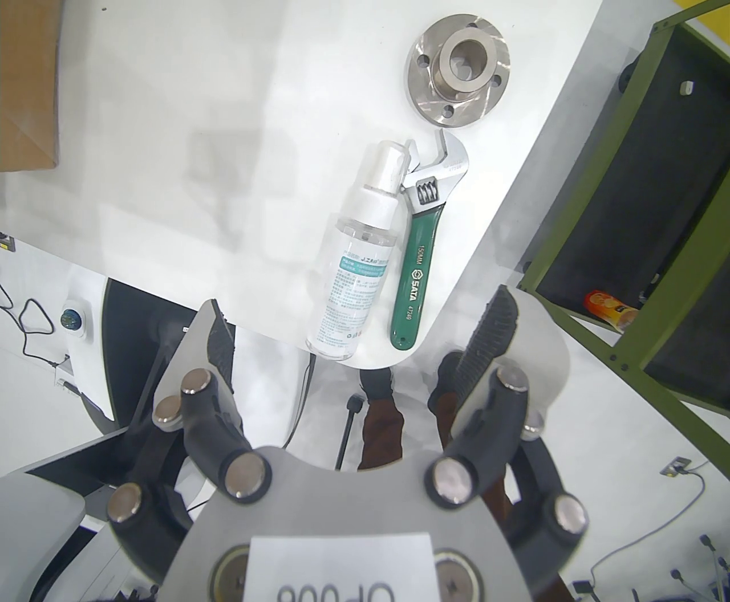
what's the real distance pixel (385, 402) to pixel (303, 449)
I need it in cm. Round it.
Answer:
Somewhere around 45 centimeters.
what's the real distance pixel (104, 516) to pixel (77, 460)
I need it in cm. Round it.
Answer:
Somewhere around 13 centimeters.
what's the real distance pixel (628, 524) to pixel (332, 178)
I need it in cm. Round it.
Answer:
Somewhere around 231 centimeters.
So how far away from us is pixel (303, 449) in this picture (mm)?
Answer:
1099 millimeters or so.
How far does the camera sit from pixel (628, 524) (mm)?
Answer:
Somewhere near 1279 millimeters.
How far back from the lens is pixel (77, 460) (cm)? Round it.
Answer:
Roughly 49 centimeters.
